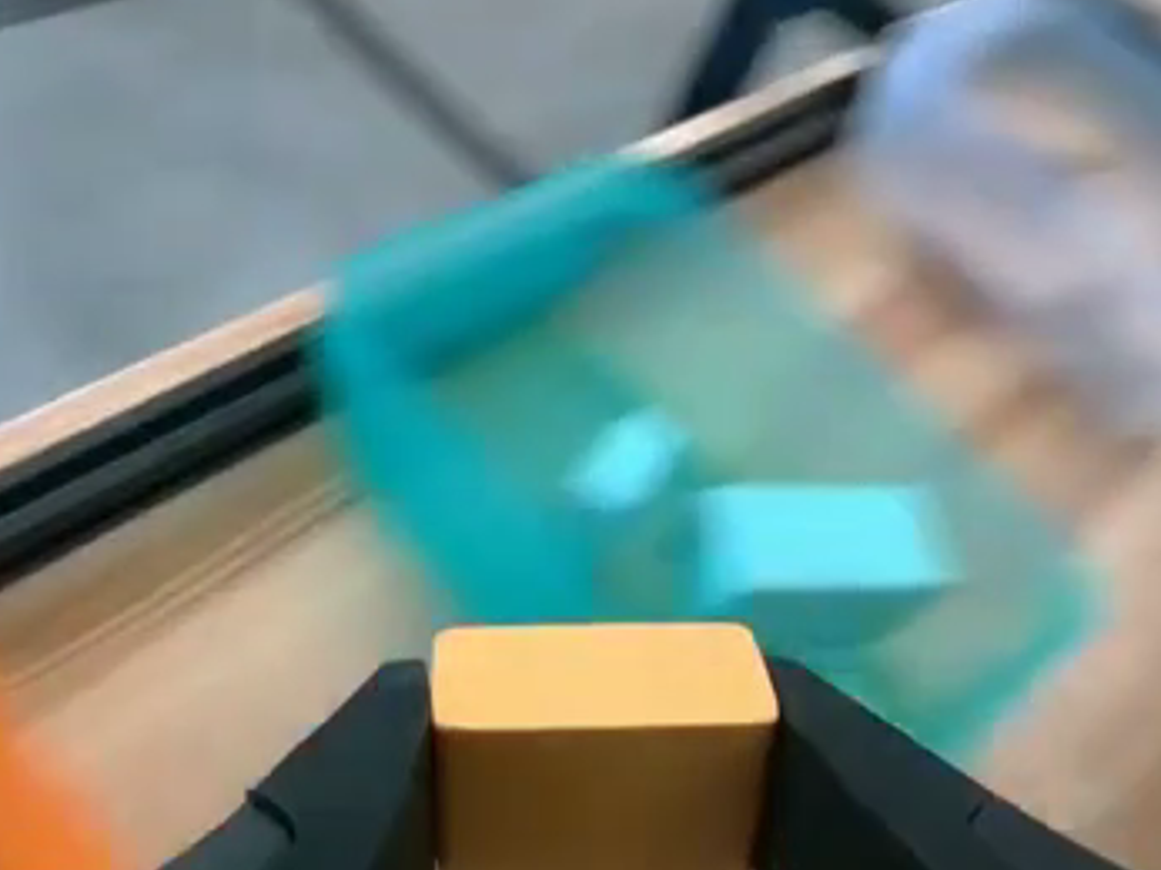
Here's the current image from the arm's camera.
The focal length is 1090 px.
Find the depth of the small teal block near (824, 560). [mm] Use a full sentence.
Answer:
The small teal block near (824, 560) has a depth from the camera of 261 millimetres.
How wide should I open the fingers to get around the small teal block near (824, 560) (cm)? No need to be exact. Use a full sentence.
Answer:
The span of the small teal block near (824, 560) from edge to edge is 4 centimetres.
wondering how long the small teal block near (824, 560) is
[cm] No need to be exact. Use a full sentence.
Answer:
At its longest, the small teal block near (824, 560) measures roughly 6 centimetres.
